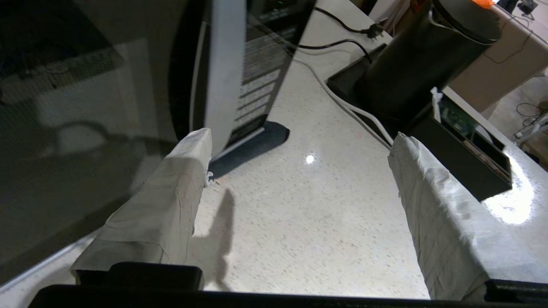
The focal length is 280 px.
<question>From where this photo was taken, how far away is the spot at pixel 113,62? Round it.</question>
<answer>6 in</answer>
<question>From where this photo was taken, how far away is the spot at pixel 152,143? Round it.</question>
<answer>9 in</answer>
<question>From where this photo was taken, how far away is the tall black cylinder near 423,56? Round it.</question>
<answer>16 in</answer>
